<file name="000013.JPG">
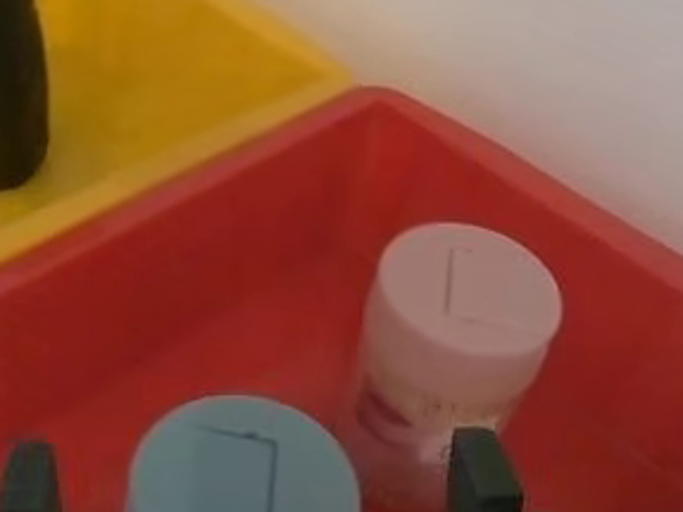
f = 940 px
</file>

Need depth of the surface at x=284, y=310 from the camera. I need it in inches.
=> Maybe 13.8 inches.
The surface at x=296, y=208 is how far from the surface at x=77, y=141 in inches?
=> 4.7 inches or so.
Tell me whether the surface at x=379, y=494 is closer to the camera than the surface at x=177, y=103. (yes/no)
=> Yes
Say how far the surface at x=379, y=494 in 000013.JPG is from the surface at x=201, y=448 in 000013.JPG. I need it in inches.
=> Estimated: 4.1 inches.
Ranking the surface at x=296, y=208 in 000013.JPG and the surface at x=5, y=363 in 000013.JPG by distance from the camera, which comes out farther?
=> That would be the surface at x=296, y=208 in 000013.JPG.
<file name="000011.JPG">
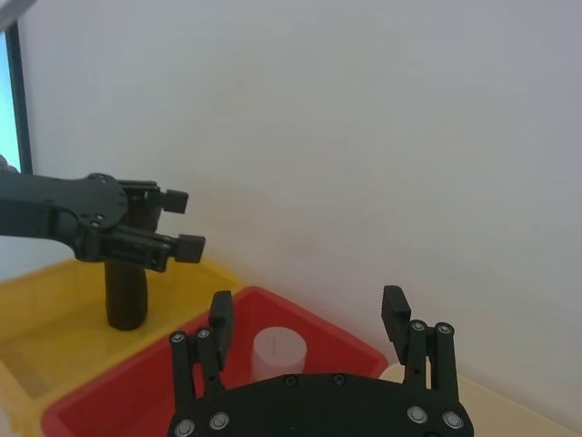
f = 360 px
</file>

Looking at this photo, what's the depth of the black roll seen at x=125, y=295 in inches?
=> Roughly 15.8 inches.
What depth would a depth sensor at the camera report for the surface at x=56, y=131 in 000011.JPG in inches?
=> Somewhere near 27.5 inches.
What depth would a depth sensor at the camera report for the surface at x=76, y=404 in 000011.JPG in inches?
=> Around 10.3 inches.
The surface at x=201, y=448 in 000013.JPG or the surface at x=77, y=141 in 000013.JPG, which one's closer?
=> The surface at x=201, y=448 in 000013.JPG is the nearer one.
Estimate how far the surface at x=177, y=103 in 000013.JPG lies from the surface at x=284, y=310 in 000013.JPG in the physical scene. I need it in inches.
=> 4.6 inches
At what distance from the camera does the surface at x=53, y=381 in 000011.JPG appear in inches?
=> Around 13.6 inches.
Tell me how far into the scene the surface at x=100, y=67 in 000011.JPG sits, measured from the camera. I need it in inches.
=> The depth is 22.9 inches.
